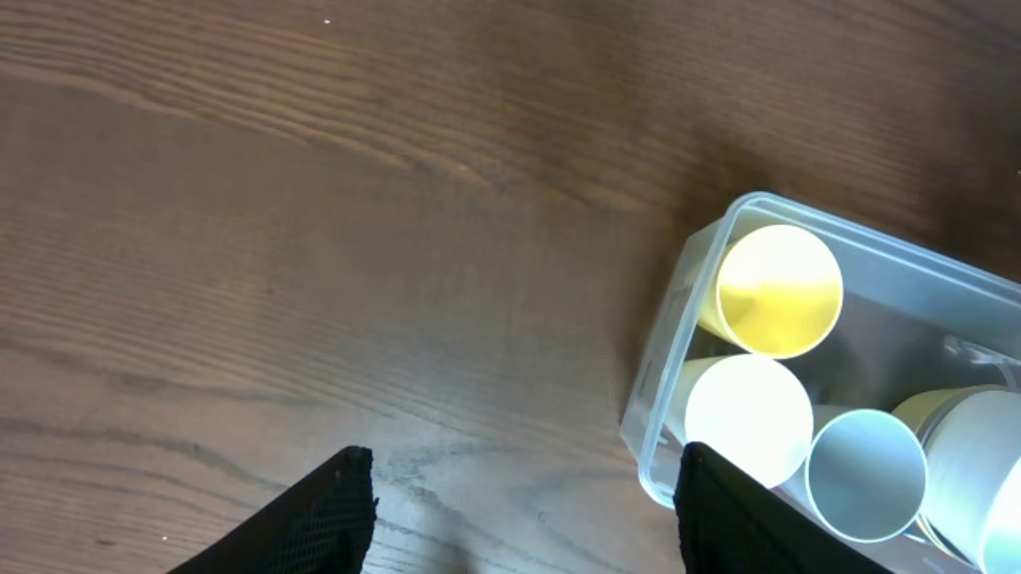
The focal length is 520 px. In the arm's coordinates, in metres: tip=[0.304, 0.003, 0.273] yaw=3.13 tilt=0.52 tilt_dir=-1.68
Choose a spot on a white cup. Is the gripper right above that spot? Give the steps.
White cup: pixel (739, 408)
Going straight down, the gripper lands at: (489, 357)
Error right in the picture ≈ 0.142 m
Error up in the picture ≈ -0.022 m
Picture right, in the arm's axes = (cos(yaw), sin(yaw)) = (cos(3.13), sin(3.13)) = (-1.000, 0.012)
Picture up, in the arm's axes = (-sin(yaw), cos(yaw)) = (-0.012, -1.000)
Move = error right * picture right + error up * picture up = 0.142 * (-1.000, 0.012) + (-0.022) * (-0.012, -1.000) = (-0.142, 0.024) m
Target = tip + move = (0.304, 0.003) + (-0.142, 0.024) = (0.162, 0.027) m
Distance to move = sqrt((-0.142)^2 + 0.024^2) = 0.144 m
Lined up (within 0.02 m)? 0.144 >= 0.02, so no
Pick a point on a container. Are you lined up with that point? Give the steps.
Container: pixel (922, 337)
Going straight down, the gripper lands at: (489, 357)
Error right in the picture ≈ 0.329 m
Error up in the picture ≈ 0.018 m
Picture right, in the arm's axes = (cos(yaw), sin(yaw)) = (cos(3.13), sin(3.13)) = (-1.000, 0.012)
Picture up, in the arm's axes = (-sin(yaw), cos(yaw)) = (-0.012, -1.000)
Move = error right * picture right + error up * picture up = 0.329 * (-1.000, 0.012) + 0.018 * (-0.012, -1.000) = (-0.329, -0.014) m
Target = tip + move = (0.304, 0.003) + (-0.329, -0.014) = (-0.025, -0.011) m
Distance to move = sqrt((-0.329)^2 + (-0.014)^2) = 0.329 m
Lined up (within 0.02 m)? 0.329 >= 0.02, so no
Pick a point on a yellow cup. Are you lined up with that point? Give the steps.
Yellow cup: pixel (774, 302)
Going straight down, the gripper lands at: (489, 357)
Error right in the picture ≈ 0.179 m
Error up in the picture ≈ 0.041 m
Picture right, in the arm's axes = (cos(yaw), sin(yaw)) = (cos(3.13), sin(3.13)) = (-1.000, 0.012)
Picture up, in the arm's axes = (-sin(yaw), cos(yaw)) = (-0.012, -1.000)
Move = error right * picture right + error up * picture up = 0.179 * (-1.000, 0.012) + 0.041 * (-0.012, -1.000) = (-0.179, -0.039) m
Target = tip + move = (0.304, 0.003) + (-0.179, -0.039) = (0.125, -0.036) m
Distance to move = sqrt((-0.179)^2 + (-0.039)^2) = 0.183 m
Lined up (within 0.02 m)? 0.183 >= 0.02, so no
